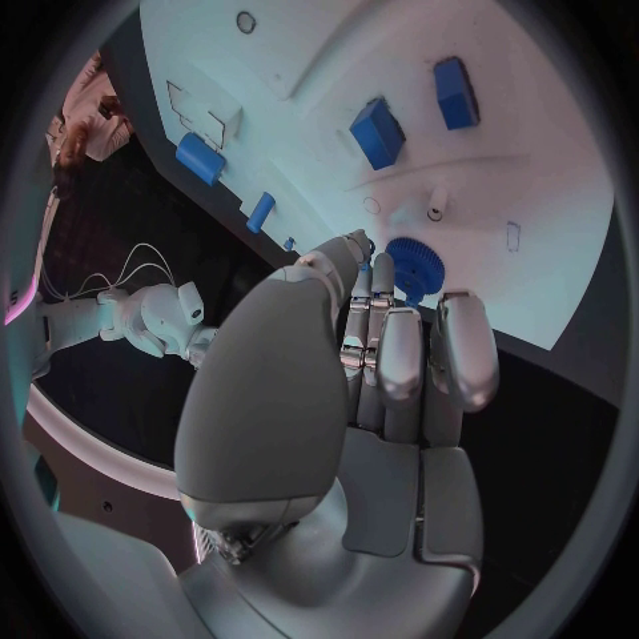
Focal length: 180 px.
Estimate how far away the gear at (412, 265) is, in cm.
14.5
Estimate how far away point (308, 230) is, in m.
0.213
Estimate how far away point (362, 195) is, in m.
0.127
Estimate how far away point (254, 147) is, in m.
0.134
